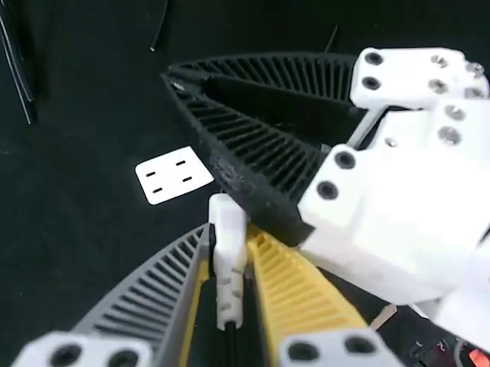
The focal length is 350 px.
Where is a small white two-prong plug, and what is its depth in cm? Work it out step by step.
Position in the image: (228, 268)
Edges: (213, 261), (246, 261)
Apparent size = 246 − 213 = 33 px
Actual size ≈ 1.1 cm
Distance = focal length × actual size / apparent size = 350 × 1.1 / 33 = 11.7 cm
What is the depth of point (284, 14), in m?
0.278
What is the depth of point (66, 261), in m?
0.272
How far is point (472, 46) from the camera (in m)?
0.276
